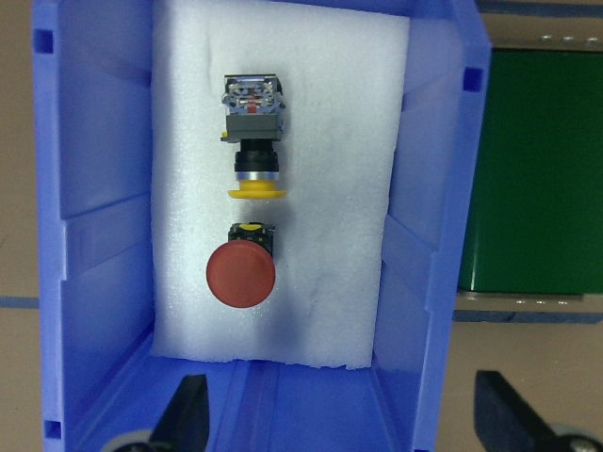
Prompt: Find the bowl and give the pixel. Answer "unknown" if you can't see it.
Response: unknown

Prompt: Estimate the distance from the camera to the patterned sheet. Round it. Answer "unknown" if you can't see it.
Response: unknown

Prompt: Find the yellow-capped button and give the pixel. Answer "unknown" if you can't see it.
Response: [257, 190]

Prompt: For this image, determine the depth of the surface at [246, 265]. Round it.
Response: 24 centimetres.

